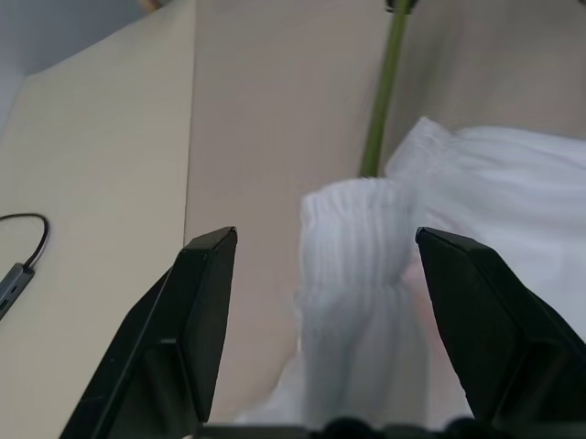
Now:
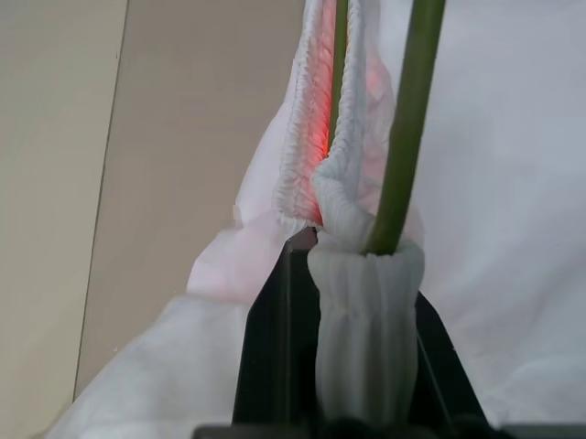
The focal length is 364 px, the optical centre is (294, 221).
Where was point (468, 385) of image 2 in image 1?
on the gripper
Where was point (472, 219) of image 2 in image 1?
hidden
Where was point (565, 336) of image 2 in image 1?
out of view
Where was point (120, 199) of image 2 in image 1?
hidden
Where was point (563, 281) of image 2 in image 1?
out of view
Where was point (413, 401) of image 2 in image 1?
on the gripper
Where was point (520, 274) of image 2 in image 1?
hidden
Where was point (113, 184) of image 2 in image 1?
hidden
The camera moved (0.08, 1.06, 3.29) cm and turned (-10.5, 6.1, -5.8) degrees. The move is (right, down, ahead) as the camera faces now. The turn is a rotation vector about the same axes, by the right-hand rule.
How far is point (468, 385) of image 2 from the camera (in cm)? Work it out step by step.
Match in image 1: it moves with the camera, so can't triangulate
Depth by eye: about 6.0 cm
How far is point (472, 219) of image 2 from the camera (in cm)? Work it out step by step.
Match in image 1: hidden, so can't triangulate
Depth by eye: about 20.8 cm
